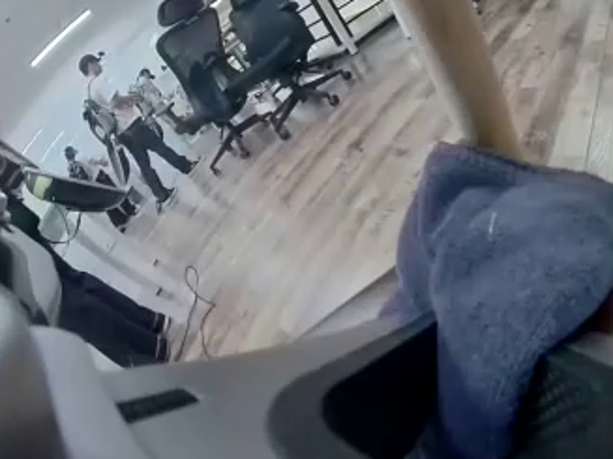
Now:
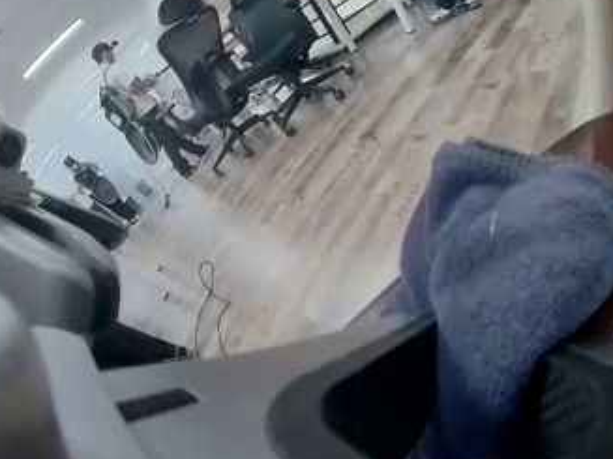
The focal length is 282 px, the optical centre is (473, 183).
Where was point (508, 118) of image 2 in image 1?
hidden
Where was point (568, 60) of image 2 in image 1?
[559, 77]
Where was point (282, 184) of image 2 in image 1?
[271, 190]
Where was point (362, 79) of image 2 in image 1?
[358, 84]
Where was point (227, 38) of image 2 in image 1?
[228, 38]
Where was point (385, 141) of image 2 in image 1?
[370, 153]
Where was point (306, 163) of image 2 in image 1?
[295, 170]
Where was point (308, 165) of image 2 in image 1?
[297, 172]
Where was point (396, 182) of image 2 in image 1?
[374, 198]
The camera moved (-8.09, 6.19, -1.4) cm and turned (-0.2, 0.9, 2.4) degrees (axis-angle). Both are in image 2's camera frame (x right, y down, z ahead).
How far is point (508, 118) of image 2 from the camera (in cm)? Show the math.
Match in image 1: hidden, so can't triangulate
Estimated depth ≈ 90.9 cm
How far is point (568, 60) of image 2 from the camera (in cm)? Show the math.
Match in image 1: (559, 77)
Lens distortion: too large to triangulate
Estimated depth ≈ 101.5 cm
